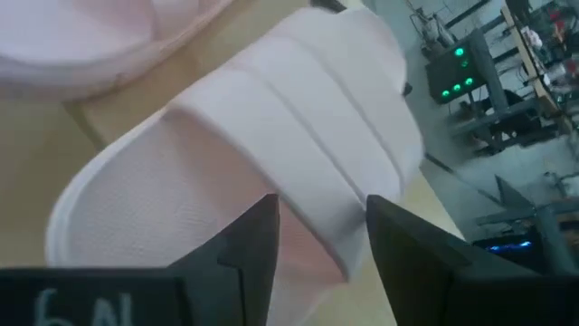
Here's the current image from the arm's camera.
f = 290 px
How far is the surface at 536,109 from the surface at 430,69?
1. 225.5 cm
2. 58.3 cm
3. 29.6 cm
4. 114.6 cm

4. 114.6 cm

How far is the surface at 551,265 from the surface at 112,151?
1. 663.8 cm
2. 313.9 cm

2. 313.9 cm

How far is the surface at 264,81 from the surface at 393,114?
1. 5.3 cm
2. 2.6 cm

1. 5.3 cm

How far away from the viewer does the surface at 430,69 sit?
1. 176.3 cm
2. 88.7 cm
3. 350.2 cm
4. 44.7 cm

3. 350.2 cm

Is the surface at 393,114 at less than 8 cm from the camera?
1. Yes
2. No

2. No

